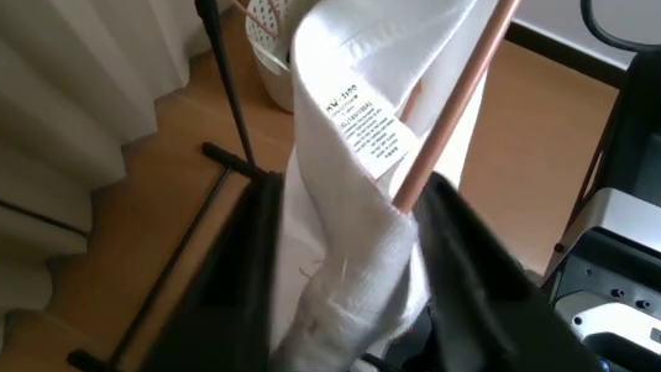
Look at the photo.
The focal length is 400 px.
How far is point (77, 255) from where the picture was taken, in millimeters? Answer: 1234
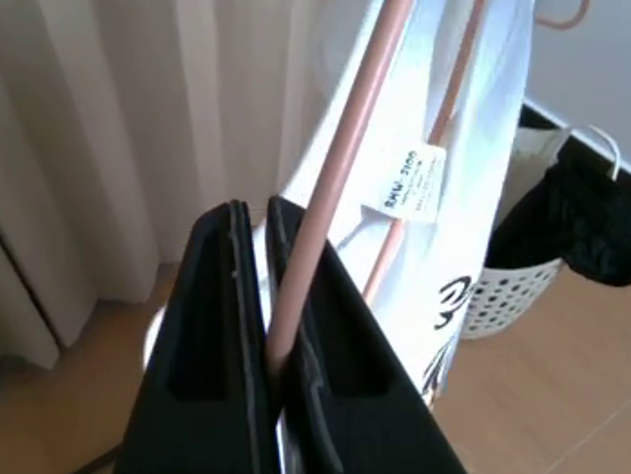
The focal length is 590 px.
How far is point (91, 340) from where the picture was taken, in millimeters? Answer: 1309
